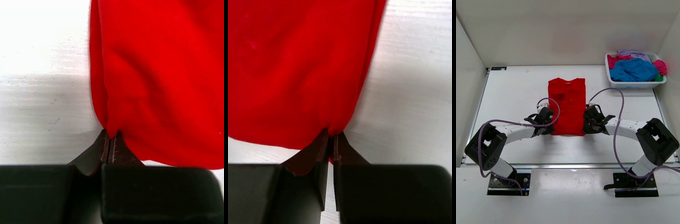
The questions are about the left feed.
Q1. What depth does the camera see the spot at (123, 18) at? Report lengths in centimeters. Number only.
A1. 12.3

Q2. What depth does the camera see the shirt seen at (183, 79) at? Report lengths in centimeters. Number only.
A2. 14.6

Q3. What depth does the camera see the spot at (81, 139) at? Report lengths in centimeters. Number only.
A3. 14.9

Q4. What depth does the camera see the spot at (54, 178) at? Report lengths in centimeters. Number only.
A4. 3.3

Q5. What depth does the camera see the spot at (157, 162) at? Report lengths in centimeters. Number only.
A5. 17.4

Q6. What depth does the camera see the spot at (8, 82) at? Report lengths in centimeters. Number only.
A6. 12.3

